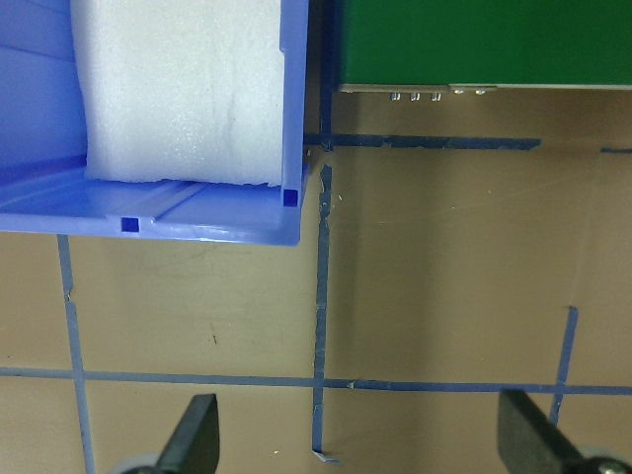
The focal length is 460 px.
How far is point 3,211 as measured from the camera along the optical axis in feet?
0.917

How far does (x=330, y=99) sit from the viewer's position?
1.246 feet

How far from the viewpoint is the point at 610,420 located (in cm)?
46.4

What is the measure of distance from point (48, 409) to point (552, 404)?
51.6 centimetres

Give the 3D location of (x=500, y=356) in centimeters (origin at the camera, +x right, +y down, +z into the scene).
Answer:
(17.5, 11.8, 44.4)

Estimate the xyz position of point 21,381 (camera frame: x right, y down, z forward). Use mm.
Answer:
(-305, 148, 463)

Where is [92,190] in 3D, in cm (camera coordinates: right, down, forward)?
(-17.5, -3.5, 35.1)

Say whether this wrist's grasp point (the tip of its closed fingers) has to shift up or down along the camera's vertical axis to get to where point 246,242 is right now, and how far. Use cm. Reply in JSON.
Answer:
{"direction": "up", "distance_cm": 5.5}

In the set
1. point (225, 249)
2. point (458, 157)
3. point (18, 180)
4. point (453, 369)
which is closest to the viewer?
point (18, 180)

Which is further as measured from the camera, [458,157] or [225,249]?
[225,249]

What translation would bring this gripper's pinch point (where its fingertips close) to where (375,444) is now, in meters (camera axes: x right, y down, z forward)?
(0.046, 0.159, 0.316)

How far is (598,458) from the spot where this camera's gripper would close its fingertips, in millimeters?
77

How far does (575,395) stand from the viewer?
1.495 feet

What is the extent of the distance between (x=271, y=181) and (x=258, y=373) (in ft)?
0.656

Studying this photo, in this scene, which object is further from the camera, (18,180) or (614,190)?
(614,190)

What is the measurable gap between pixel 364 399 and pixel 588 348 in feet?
0.729

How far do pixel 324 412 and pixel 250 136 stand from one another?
11.18 inches

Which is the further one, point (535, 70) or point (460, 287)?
point (460, 287)

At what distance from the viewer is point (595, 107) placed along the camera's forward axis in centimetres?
37.6

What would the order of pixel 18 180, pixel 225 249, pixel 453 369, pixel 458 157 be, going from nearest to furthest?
pixel 18 180
pixel 458 157
pixel 225 249
pixel 453 369

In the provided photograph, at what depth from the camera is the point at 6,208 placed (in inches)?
11.19

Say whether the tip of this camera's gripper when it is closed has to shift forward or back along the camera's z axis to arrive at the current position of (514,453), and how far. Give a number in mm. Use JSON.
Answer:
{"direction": "back", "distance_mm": 29}

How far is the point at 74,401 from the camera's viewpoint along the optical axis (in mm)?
468

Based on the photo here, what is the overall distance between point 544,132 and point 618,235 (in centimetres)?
11.9

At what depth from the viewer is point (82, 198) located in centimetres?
32.3

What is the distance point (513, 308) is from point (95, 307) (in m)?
0.398

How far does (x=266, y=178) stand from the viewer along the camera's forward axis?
0.376m
